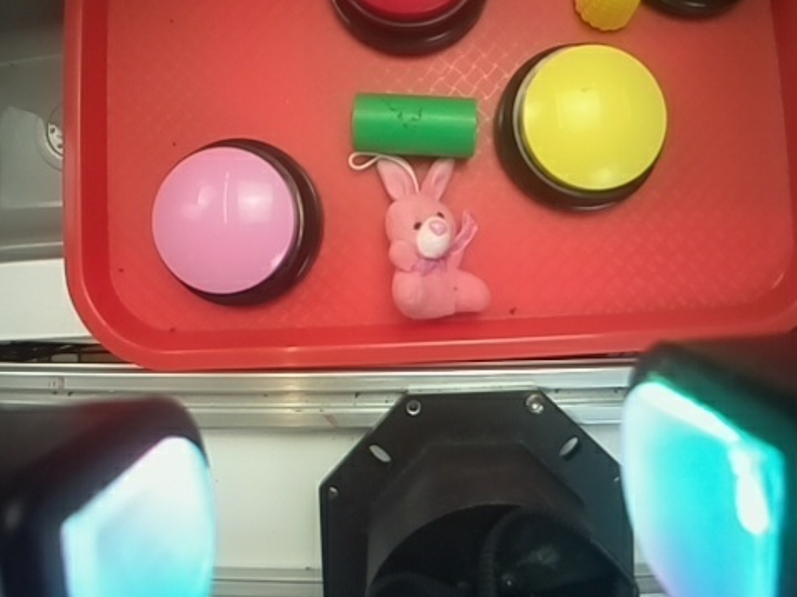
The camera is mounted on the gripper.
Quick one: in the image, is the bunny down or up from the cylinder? down
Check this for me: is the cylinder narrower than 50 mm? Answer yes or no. yes
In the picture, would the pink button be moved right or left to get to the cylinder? right
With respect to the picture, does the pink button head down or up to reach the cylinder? up
